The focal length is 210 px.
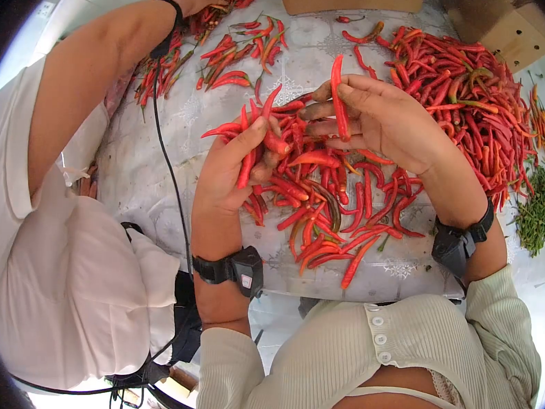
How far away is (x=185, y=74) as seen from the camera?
33.2cm

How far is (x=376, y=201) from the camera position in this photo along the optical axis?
0.259m

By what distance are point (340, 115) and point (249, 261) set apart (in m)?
0.183

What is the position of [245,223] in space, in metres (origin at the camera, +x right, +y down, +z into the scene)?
(-0.040, 0.027, 0.310)

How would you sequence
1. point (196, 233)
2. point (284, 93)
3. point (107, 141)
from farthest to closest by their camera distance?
point (107, 141) > point (284, 93) > point (196, 233)

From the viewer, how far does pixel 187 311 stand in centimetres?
33.4

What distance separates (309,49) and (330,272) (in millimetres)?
347

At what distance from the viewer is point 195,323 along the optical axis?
0.344m

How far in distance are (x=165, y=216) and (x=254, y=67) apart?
29.7 cm

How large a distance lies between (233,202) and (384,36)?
1.183 ft

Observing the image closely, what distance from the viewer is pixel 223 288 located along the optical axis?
0.872 feet

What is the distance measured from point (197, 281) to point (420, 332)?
0.286 meters

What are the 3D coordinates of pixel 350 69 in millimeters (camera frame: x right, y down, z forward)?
(111, -203, 252)

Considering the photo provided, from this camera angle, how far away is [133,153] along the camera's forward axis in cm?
38.1

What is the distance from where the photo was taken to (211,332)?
0.253m

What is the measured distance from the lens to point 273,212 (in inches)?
11.79

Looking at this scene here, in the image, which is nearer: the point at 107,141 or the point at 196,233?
the point at 196,233

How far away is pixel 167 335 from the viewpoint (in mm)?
266

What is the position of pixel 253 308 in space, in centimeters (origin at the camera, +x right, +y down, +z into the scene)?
(-11.5, 58.9, 109.9)

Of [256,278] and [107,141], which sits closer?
[256,278]

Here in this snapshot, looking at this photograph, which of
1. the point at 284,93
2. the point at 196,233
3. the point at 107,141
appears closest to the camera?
the point at 196,233

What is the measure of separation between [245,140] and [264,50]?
0.216m
